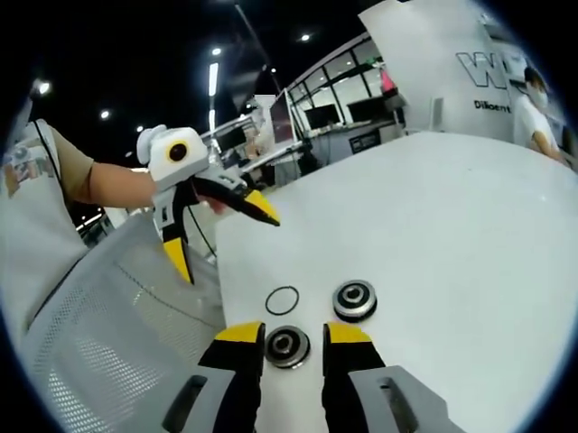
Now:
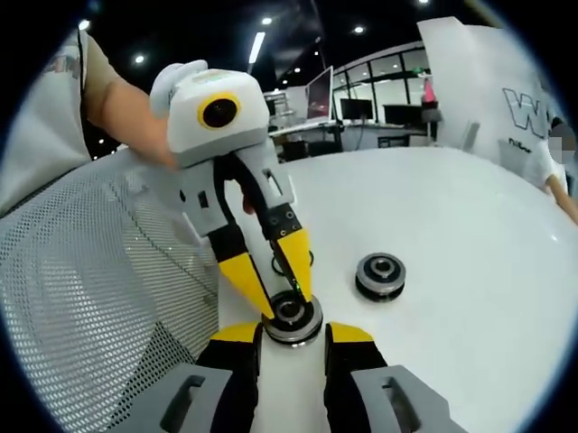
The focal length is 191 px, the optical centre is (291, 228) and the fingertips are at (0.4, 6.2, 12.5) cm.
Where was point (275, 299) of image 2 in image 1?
[270, 335]
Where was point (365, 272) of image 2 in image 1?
[339, 303]
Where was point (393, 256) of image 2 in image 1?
[362, 281]
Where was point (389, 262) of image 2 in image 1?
[359, 288]
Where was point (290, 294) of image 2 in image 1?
[282, 330]
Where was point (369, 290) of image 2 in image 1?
[346, 316]
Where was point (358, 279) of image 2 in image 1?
[336, 308]
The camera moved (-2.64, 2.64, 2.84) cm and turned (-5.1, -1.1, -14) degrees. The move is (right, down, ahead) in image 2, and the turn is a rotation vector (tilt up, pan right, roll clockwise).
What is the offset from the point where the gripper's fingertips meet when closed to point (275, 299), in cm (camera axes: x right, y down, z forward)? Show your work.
Match in image 1: (270, 335)
Lens distortion: too large to triangulate
Depth by eye: about 13.2 cm
Right of the camera: about -1.1 cm
Down from the camera: about 5.1 cm
Offset = (right, down, depth) - fingertips = (-1.1, 5.1, 13.2) - (0.4, 6.2, 12.5) = (-1.5, -1.1, 0.7) cm
Is that point where the fingertips would close? maybe
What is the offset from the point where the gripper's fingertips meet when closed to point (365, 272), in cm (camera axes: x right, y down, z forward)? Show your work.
Match in image 1: (339, 303)
Lens distortion: small
With the camera's turn undone = (339, 303) rotated by (5.1, 1.1, 14) degrees = (324, 294)
Disparity in x = 324 - 365 = -41 px
Pixels from centre = 324 - 291 = 33 px
Depth = (focal length * move right - pixels from centre * move ahead) / disparity = (191 * (-2.64) - 33 * 2.84) / (-41) = (-504.24 - 93.72) / (-41) = -597.96 / (-41) = 14.6 cm
Right of the camera: about 6.1 cm
Down from the camera: about 3.6 cm
Offset = (right, down, depth) - fingertips = (6.1, 3.6, 14.6) - (0.4, 6.2, 12.5) = (5.7, -2.6, 2.1) cm
Is that point where the fingertips would close? no
